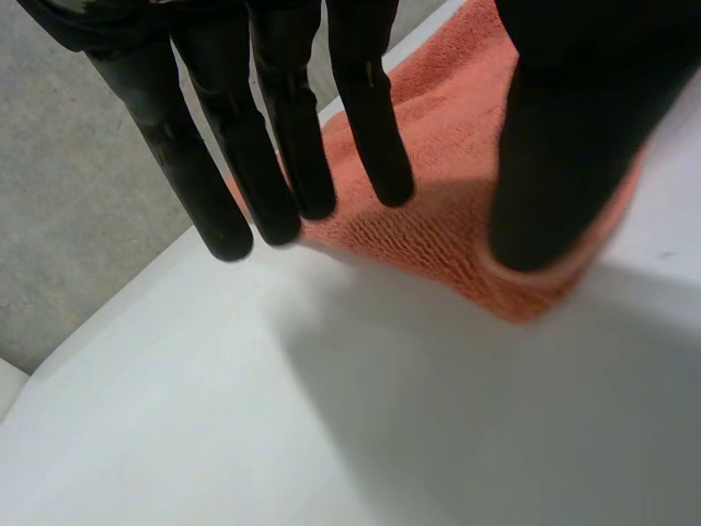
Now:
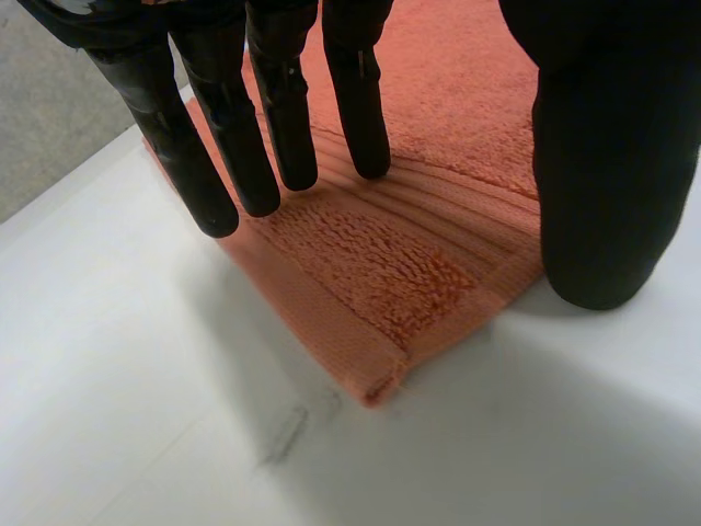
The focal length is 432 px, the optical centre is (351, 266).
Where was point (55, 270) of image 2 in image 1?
[122, 371]
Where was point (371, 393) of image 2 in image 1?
moved
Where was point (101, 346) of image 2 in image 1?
[116, 497]
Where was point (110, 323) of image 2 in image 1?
[130, 466]
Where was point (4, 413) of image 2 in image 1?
out of view
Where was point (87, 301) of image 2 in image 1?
[126, 426]
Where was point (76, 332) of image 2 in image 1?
[108, 466]
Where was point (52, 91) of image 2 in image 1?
[154, 177]
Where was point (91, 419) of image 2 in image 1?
out of view
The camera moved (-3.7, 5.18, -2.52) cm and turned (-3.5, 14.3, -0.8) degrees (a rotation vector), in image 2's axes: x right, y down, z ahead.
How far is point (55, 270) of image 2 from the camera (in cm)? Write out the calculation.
Same point in image 1: (122, 371)
Lens distortion: small
Without the rotation = (122, 371) rotated by (3.5, -14.3, 0.8) degrees = (-38, 356)
Disparity in x = -38 - 55 = -93 px
Pixels from centre = -38 - 351 = -389 px
Depth = (focal length * move right - pixels from centre * move ahead) / disparity = (432 * (-3.7) - (-389) * (-2.52)) / (-93) = (-1598.4 - 980.28) / (-93) = -2578.68 / (-93) = 27.7 cm
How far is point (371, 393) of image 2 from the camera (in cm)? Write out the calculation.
Same point in image 1: it moved, so can't triangulate
Depth ~ 10.2 cm
